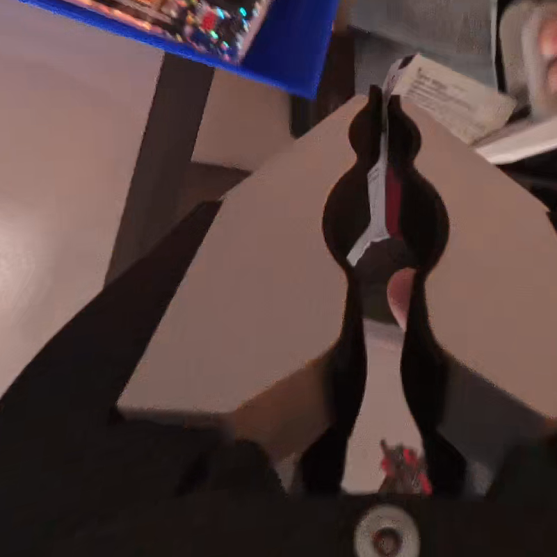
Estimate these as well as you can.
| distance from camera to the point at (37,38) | 35.7 centimetres |
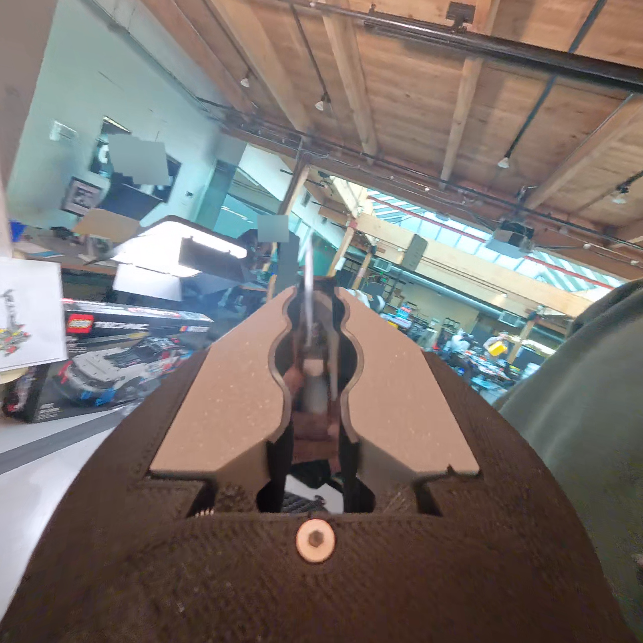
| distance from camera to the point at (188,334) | 91.1 centimetres |
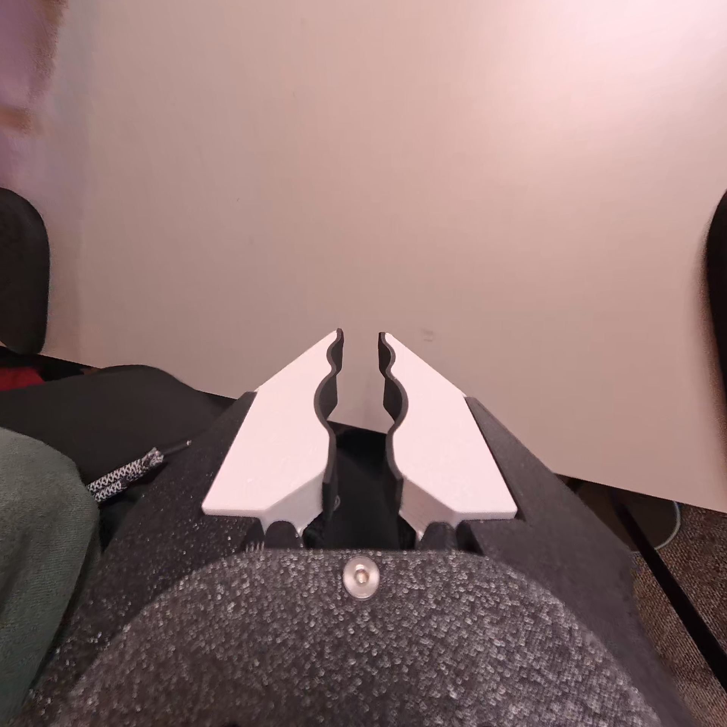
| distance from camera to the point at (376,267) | 19.8 centimetres |
